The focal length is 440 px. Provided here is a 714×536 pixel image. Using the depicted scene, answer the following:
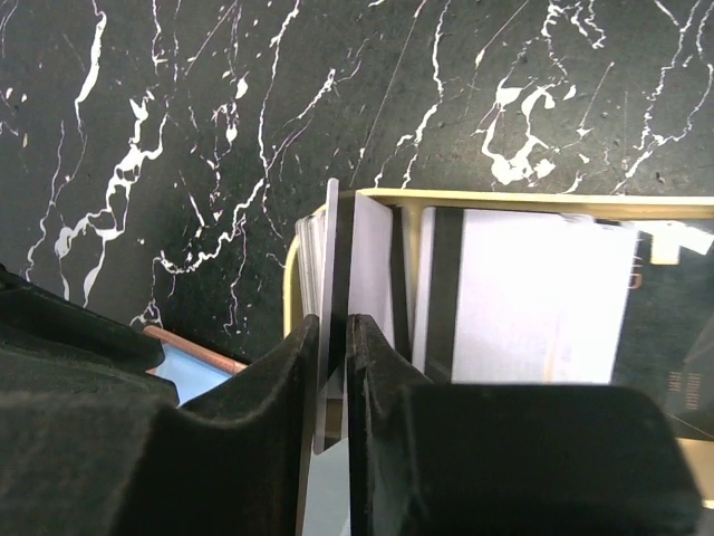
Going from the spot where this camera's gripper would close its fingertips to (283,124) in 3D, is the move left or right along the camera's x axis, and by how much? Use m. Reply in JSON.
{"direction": "left", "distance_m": 0.027}

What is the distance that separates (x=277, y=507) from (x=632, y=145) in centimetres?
18.1

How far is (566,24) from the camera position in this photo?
0.563ft

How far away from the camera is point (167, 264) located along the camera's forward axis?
242 mm

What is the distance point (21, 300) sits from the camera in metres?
0.194

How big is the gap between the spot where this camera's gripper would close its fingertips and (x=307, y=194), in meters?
0.085

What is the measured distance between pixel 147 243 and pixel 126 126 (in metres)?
0.064

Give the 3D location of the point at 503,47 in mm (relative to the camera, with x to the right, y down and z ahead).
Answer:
(60, -93, 179)

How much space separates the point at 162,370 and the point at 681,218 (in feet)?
0.828

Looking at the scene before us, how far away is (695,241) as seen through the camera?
0.166 meters

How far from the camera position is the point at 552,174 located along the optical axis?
0.181 m

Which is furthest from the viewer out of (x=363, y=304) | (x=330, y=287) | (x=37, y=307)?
(x=37, y=307)

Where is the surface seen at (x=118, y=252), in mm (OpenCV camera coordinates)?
(-137, -11, 250)

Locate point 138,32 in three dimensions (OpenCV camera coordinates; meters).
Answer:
(-0.114, -0.124, 0.225)

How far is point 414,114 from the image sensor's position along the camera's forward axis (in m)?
0.193

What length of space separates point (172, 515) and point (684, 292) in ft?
0.640

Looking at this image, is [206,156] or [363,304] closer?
[363,304]

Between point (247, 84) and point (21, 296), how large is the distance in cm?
14.2

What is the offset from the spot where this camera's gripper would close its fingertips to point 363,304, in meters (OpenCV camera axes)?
(0.010, -0.005, 0.007)

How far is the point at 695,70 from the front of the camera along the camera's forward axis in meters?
0.162

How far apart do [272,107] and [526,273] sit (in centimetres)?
13.9

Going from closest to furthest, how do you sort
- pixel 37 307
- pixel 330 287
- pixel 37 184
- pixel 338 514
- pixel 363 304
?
pixel 330 287
pixel 363 304
pixel 37 307
pixel 338 514
pixel 37 184

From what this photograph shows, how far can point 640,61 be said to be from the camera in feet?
0.547

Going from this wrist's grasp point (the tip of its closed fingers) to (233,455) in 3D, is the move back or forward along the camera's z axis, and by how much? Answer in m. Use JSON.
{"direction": "back", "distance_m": 0.101}

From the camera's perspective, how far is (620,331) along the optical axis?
17.5cm

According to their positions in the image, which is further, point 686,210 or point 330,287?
point 686,210
